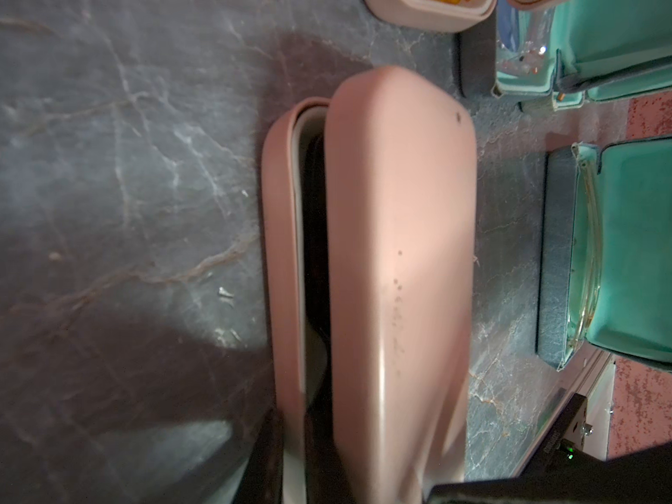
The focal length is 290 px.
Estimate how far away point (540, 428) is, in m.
0.279
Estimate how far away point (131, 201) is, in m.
0.070
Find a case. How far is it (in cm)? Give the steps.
Position in the image: (626, 232)
Edges: (624, 142), (624, 356)
Size in pixels = 356 - 142 = 214 px
Physical size ≈ 16.6 cm
Depth = focal length · physical size / size in pixels = 290 · 16.6 / 214 = 22.5 cm
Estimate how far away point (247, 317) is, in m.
0.091
